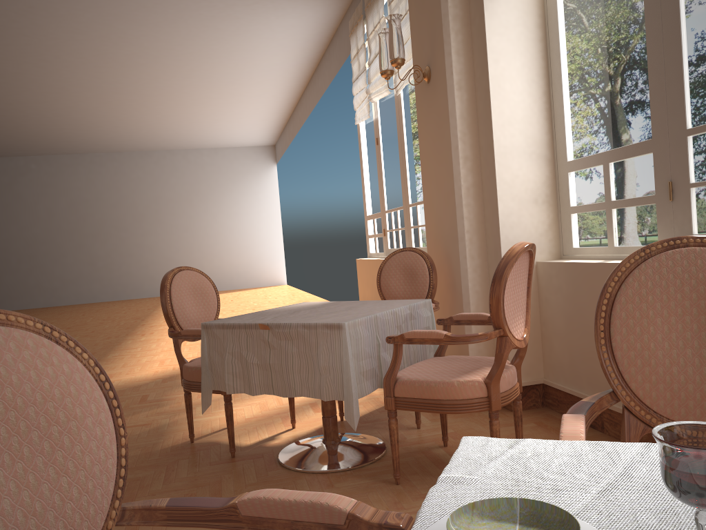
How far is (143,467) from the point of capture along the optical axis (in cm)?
290

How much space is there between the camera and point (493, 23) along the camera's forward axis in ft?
10.6

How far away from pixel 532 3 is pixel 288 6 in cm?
505

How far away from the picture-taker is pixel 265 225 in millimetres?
17457

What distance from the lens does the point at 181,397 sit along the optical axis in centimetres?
433

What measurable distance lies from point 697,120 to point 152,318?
31.4ft

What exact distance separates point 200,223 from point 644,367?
16.6 m

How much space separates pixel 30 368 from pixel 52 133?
48.1ft

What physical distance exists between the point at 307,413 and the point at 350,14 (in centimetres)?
582

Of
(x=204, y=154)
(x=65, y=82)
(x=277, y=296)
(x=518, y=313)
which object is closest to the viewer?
(x=518, y=313)

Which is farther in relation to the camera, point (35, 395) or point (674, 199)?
point (674, 199)

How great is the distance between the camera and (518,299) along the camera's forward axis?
242cm

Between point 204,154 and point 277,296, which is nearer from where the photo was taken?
point 277,296

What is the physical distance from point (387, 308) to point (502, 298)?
2.10ft

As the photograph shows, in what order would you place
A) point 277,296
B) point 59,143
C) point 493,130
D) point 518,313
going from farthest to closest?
1. point 59,143
2. point 277,296
3. point 493,130
4. point 518,313

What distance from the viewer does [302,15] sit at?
26.1 ft

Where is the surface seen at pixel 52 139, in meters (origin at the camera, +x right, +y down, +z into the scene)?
(-7.02, -3.10, 14.29)

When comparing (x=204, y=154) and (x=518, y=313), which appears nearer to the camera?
(x=518, y=313)

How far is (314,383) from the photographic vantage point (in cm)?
243

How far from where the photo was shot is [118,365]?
5.91 metres

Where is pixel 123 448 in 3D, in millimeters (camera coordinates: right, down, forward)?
(-333, 256, 888)

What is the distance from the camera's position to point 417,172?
5.54 m

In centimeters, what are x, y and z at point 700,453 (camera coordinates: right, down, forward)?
(23, 12, 40)
